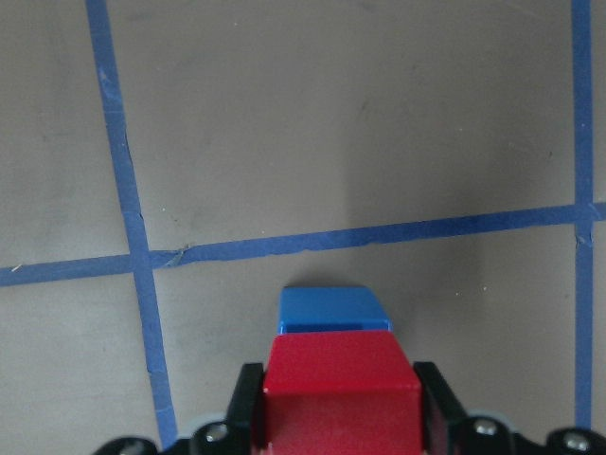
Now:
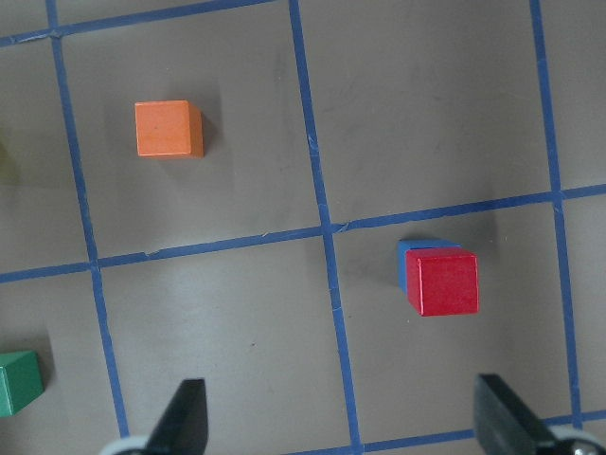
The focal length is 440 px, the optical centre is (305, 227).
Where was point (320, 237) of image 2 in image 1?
[128, 276]
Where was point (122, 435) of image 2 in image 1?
out of view
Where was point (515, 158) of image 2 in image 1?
[513, 138]
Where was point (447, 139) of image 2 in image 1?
[383, 93]
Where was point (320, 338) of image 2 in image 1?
out of view
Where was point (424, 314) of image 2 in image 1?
out of view
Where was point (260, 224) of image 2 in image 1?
[8, 246]
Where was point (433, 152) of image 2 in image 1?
[354, 116]
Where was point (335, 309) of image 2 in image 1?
[160, 409]
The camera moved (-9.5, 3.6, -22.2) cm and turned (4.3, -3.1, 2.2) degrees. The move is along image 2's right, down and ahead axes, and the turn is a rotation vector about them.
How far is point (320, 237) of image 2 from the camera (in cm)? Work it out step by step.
In image 1: (128, 276)
Lens distortion: small
With the camera's turn undone = (128, 276) rotated by (-4.3, 3.1, -2.2) degrees = (156, 315)
Disparity in x = 156 - 320 = -164 px
Pixels from centre = 156 - 305 = -149 px
Depth = (focal length × move right - pixels from centre × move ahead) / disparity = (440 × (-9.5) - (-149) × (-22.2)) / (-164) = (-4180 - 3307.8) / (-164) = -7487.8 / (-164) = 45.7 cm
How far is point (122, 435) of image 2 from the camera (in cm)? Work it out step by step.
In image 1: out of view, so can't triangulate
Depth by eye ≈ 47.4 cm
